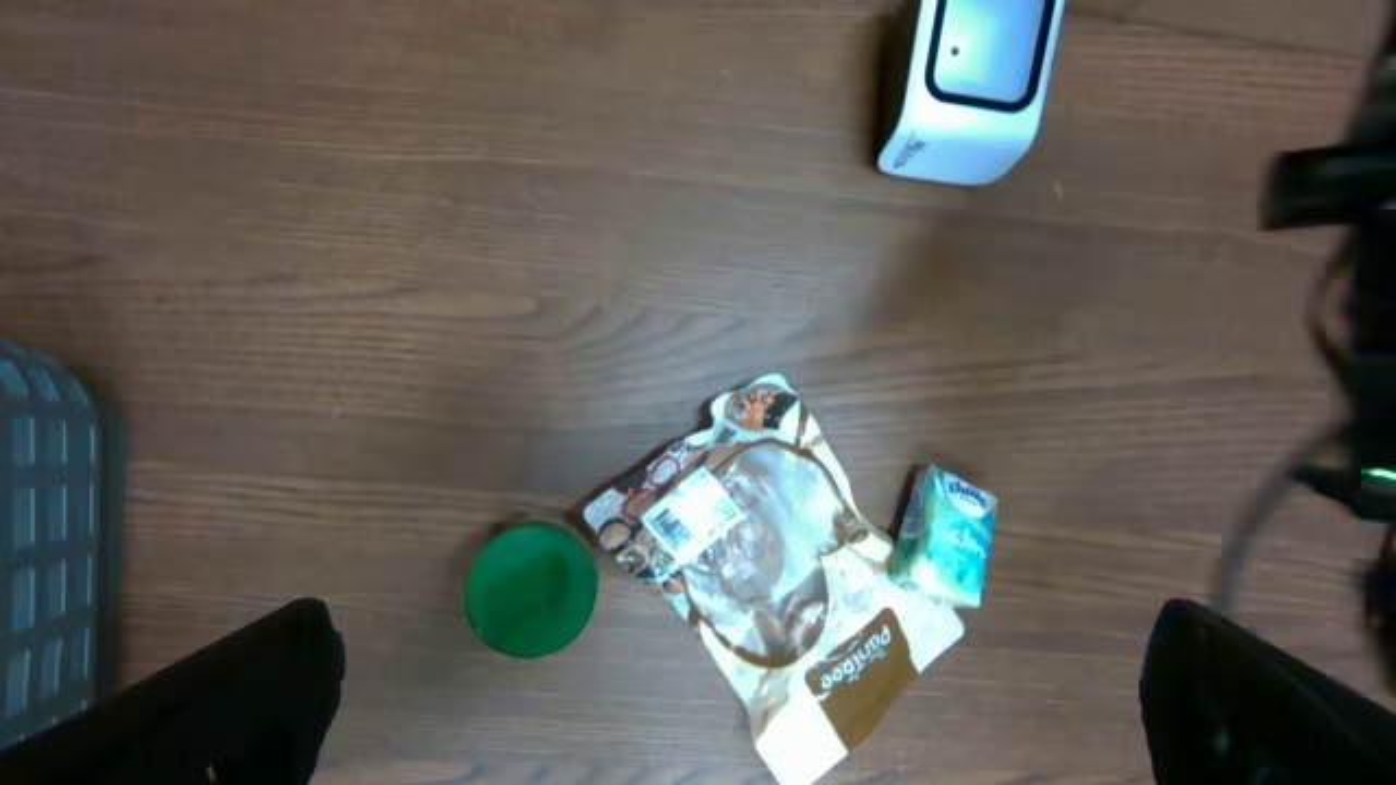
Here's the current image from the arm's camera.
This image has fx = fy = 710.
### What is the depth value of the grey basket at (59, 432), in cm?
Close to 34.5 centimeters.

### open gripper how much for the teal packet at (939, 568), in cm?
Somewhere near 5.4 centimeters.

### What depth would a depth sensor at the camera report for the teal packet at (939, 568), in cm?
Depth: 42.3 centimeters.

